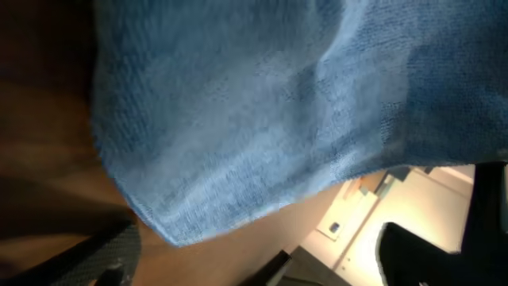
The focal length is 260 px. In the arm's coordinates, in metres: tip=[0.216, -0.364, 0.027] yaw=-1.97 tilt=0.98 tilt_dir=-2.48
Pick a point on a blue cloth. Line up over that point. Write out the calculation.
Blue cloth: at (267, 98)
Where the gripper would land: (207, 198)
Gap right in the picture ≈ 0.034 m
Gap up in the picture ≈ 0.032 m
Picture right, in the arm's axes = (cos(yaw), sin(yaw)) = (cos(-1.97), sin(-1.97)) = (-0.389, -0.921)
Picture up, in the arm's axes = (-sin(yaw), cos(yaw)) = (0.921, -0.389)
Move = gap right × picture right + gap up × picture up = 0.034 × (-0.389, -0.921) + 0.032 × (0.921, -0.389) = (0.016, -0.044) m
Target = tip + move = (0.216, -0.364) + (0.016, -0.044) = (0.232, -0.408) m
Distance to move = √(0.016² + (-0.044)²) = 0.047 m
Lined up to begin with (within 0.02 m)? 0.047 ≥ 0.02, so no
